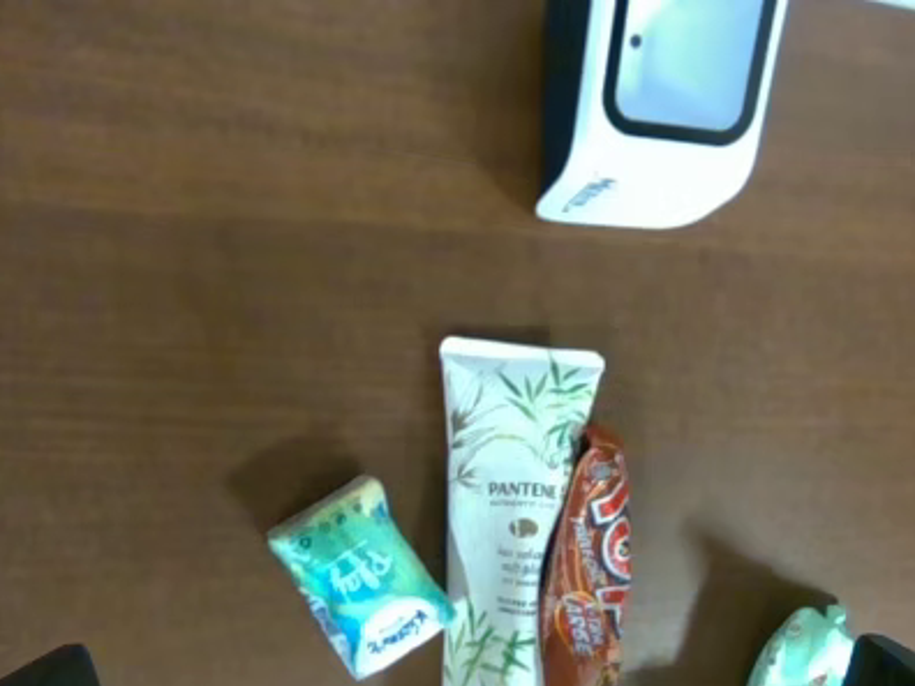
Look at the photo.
1. Is it untrue that the tube is not right of the green packet seen at 375,599?
yes
2. Suppose someone exchanges the positions of the green packet seen at 375,599 and the tube; where would the tube sit relative to the green packet seen at 375,599 in the photo, right or left?
left
3. Reading the image line by line, starting at the top like a page of text, which of the tube or the green packet seen at 375,599 comes earlier?
the tube
